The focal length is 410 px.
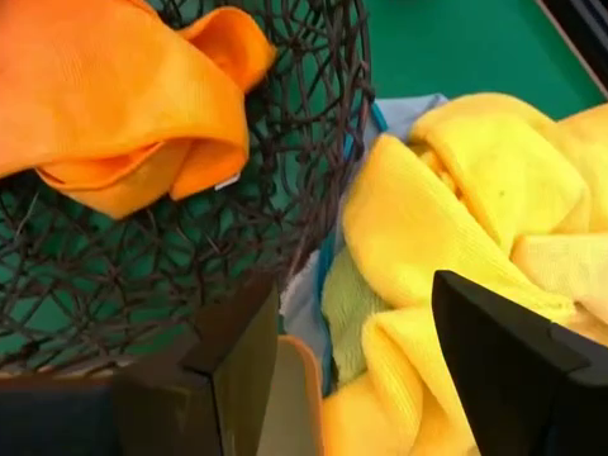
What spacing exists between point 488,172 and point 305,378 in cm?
14.4

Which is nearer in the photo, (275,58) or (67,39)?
(67,39)

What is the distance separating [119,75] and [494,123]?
21.4cm

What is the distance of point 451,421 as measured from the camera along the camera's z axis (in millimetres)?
180

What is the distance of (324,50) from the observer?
0.260 m

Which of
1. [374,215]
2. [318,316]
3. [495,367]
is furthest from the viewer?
[318,316]

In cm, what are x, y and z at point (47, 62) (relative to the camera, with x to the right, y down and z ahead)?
(-14.8, -9.5, 23.8)

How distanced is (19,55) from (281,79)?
0.156 metres

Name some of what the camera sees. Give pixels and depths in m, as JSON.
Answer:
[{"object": "yellow towels", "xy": [487, 208], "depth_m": 0.211}, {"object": "orange towel", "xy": [76, 94], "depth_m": 0.238}]

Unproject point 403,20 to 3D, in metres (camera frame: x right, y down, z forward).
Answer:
(0.079, -0.163, 0.319)

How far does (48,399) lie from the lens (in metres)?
0.035

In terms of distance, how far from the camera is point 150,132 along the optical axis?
0.747ft

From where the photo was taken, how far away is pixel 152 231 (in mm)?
283

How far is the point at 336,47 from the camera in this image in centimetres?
22.0

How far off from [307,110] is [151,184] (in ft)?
0.365

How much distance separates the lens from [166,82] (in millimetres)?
232

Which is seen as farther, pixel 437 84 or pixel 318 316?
pixel 437 84

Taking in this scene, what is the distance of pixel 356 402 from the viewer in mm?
202
